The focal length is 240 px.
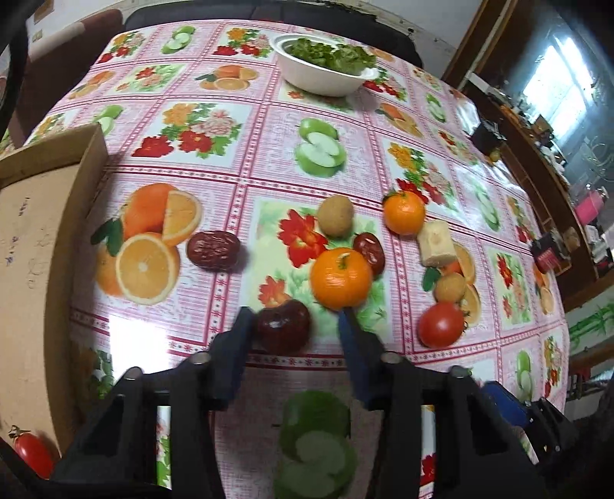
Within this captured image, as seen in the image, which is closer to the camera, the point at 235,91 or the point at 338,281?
the point at 338,281

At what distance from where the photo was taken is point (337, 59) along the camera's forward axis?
226 mm

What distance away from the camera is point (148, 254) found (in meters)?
0.13

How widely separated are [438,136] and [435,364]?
338 millimetres

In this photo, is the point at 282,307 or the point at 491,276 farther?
the point at 491,276

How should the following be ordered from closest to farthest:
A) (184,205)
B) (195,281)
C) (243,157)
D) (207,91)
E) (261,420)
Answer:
(261,420)
(195,281)
(184,205)
(243,157)
(207,91)

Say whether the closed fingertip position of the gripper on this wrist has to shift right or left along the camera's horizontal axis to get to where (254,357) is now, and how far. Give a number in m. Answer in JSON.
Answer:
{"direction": "left", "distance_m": 0.022}

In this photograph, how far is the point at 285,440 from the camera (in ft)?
0.32

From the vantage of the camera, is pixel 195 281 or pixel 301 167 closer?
pixel 195 281

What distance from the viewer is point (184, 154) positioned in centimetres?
16.9

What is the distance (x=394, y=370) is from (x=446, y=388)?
0.02 m

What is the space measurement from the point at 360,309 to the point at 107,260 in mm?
167

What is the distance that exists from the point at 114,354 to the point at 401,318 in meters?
0.18

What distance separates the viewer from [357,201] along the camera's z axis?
0.602 ft

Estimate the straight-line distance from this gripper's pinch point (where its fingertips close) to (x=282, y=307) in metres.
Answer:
0.02

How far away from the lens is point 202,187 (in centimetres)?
15.9

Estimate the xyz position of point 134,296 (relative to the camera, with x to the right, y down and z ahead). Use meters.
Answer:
(-0.094, 0.026, 0.114)

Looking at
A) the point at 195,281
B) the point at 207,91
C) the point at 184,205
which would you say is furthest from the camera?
the point at 207,91

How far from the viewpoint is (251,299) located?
0.13 m

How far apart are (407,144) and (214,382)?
0.30 m

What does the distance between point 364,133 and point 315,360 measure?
23.3cm

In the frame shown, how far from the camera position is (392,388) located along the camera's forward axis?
0.06m

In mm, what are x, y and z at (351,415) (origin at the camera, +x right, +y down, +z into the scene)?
(32, 94, 109)

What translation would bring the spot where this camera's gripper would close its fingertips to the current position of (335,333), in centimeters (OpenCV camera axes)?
(2.4, 1.3, 0.1)

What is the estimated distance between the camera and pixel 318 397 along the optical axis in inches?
4.43

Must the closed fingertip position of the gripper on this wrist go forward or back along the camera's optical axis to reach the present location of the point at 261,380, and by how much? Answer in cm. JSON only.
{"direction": "back", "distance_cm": 1.9}

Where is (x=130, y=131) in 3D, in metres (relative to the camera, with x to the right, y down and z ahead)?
(-0.164, -0.120, 0.170)
